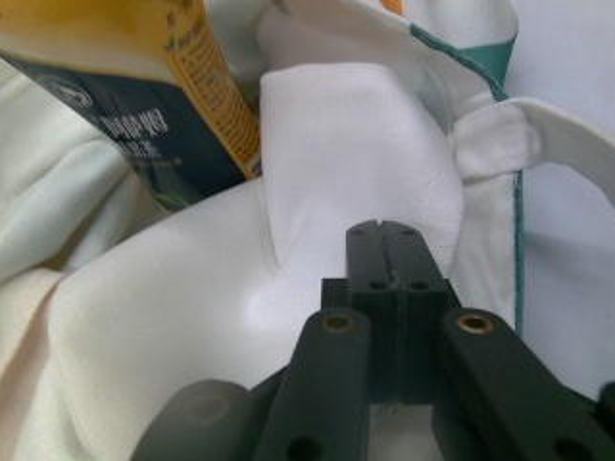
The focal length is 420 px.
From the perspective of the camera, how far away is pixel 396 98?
4.37 inches

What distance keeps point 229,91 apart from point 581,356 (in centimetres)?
16.0

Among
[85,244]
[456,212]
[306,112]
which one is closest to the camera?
[456,212]

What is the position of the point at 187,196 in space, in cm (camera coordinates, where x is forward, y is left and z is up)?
(17.0, 4.7, 1.3)

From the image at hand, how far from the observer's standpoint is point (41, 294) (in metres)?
0.165

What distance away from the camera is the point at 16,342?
0.158 meters

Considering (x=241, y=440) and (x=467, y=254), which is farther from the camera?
(x=467, y=254)

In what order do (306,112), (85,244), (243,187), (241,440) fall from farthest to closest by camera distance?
1. (85,244)
2. (243,187)
3. (306,112)
4. (241,440)

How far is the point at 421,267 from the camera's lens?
8.1 centimetres

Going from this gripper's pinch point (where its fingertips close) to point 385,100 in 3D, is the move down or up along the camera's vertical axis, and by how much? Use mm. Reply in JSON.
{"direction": "up", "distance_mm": 42}

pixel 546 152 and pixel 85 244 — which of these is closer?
pixel 546 152

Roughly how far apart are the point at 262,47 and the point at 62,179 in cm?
10.4

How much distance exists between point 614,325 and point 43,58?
201 millimetres

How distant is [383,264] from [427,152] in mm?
36

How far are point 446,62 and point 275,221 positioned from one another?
0.255ft

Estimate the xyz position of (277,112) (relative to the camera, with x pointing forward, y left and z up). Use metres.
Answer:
(0.154, 0.011, 0.043)

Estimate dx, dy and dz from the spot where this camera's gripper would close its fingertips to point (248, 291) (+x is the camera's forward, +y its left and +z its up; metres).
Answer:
(0.009, 0.035, -0.011)

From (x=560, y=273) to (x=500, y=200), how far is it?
0.066 m

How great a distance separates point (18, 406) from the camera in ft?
0.515

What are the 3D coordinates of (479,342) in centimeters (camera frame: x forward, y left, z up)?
(6.2, -2.6, -1.7)

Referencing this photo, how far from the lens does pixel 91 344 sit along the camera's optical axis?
0.105 metres

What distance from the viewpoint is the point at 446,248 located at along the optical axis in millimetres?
98

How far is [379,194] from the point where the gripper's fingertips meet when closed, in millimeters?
16

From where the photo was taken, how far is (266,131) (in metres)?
0.157

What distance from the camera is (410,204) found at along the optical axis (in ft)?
0.347

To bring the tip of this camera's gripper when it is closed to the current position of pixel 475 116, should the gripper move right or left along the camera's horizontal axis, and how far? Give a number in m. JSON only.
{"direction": "right", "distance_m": 0.031}
